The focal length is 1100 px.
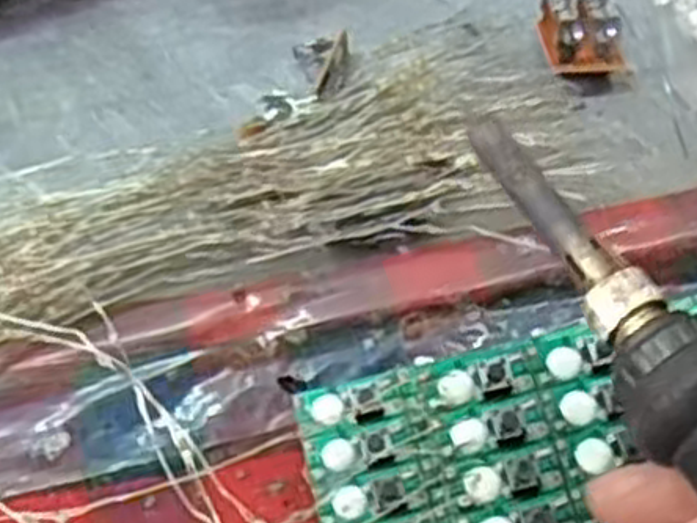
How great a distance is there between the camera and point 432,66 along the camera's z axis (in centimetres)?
26.5

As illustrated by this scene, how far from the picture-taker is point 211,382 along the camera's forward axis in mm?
245

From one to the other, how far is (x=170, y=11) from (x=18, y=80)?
0.139 feet

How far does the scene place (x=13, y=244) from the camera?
0.241 m

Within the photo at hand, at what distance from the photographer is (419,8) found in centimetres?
28.8

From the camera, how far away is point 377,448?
0.724 feet

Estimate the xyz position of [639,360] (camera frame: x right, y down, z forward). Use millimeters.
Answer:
(46, 15, 171)

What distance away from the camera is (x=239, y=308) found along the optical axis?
0.813ft

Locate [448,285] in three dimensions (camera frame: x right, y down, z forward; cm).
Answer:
(2.3, 0.5, 25.0)

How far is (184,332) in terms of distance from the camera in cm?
24.7

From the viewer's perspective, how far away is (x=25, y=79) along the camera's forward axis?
0.920ft

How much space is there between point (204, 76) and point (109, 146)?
0.030 m

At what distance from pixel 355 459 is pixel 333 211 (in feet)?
0.195

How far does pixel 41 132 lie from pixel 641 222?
14.7 cm

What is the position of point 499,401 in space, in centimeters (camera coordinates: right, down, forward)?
(2.9, 2.7, 21.2)

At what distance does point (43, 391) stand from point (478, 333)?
0.096 metres

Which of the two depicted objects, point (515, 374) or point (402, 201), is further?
point (402, 201)

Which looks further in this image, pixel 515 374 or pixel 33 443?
pixel 33 443

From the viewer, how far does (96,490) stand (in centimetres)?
23.6

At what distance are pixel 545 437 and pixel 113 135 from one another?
0.132m
